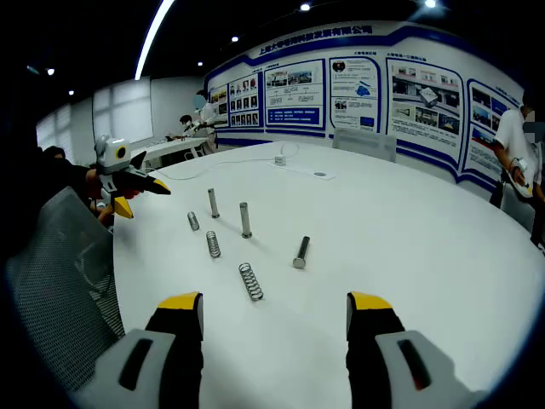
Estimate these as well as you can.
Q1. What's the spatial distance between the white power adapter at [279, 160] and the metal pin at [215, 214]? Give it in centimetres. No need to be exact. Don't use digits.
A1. thirty-eight centimetres

